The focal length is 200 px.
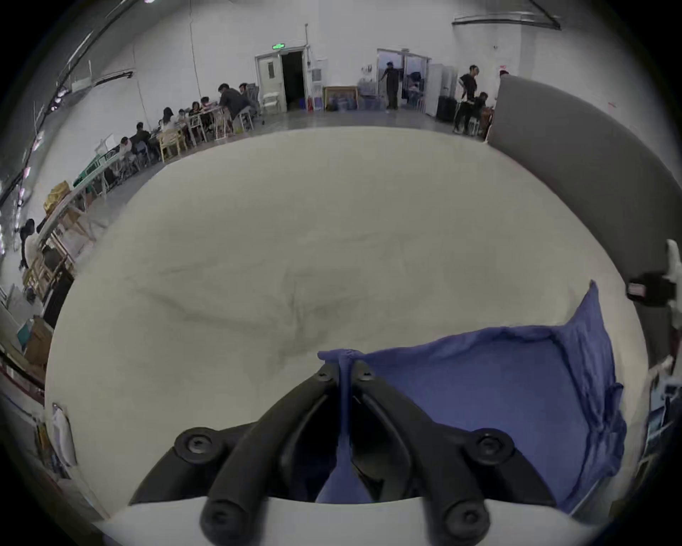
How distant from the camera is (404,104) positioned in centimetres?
489.6

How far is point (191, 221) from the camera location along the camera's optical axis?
0.381 meters

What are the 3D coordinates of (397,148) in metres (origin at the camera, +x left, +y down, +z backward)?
(-0.205, -0.458, -0.631)

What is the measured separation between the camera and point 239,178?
0.501m

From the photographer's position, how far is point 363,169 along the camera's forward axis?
1.625ft

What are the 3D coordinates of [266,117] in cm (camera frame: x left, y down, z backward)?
(210.8, -438.2, -432.7)

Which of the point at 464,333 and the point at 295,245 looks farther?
the point at 295,245

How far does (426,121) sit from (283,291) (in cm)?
591.8

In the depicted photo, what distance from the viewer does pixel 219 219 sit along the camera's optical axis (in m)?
0.374

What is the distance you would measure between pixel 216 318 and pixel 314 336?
0.139 metres

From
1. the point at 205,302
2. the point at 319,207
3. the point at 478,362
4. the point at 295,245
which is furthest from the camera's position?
the point at 319,207

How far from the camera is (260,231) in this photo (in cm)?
34.1

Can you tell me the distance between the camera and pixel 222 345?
0.212 meters

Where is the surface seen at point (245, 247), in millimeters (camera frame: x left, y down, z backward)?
(161, -44, -315)

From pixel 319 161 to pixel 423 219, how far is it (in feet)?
1.206

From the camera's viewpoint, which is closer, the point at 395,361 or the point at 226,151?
the point at 395,361

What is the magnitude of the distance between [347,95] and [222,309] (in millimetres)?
6410

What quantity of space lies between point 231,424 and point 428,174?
0.655 meters

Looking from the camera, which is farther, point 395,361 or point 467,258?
point 467,258

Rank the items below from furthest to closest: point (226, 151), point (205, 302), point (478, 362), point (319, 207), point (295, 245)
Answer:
point (226, 151) → point (319, 207) → point (295, 245) → point (205, 302) → point (478, 362)

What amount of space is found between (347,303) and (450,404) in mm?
163

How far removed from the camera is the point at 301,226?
344 mm

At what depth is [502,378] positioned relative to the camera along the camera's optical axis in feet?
0.416
